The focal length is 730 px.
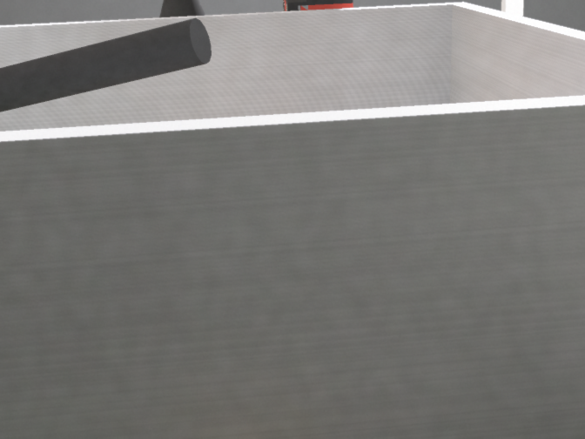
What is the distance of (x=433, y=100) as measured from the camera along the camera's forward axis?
61.7cm

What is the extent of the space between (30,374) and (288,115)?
12.0 centimetres

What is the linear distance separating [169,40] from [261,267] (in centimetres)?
15.5

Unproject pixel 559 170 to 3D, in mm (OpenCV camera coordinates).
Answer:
(86, -16, 232)

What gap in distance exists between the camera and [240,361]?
24.8 cm

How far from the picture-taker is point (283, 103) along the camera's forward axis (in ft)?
2.00

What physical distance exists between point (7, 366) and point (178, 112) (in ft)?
1.27

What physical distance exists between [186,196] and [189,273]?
26 millimetres

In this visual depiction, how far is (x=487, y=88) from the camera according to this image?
518 mm

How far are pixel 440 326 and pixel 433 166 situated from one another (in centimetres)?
5.7

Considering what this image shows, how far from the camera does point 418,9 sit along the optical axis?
590 millimetres

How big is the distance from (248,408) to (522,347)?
98 millimetres

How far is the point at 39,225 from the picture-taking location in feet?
0.74

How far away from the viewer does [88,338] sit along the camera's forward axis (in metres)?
0.24

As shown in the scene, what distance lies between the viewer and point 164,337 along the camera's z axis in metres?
0.24

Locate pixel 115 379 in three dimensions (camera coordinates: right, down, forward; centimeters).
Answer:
(-5.9, 5.3, 24.8)

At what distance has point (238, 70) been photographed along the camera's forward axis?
0.60m

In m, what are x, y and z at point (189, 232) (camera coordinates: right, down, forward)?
(-0.032, 0.004, 0.231)
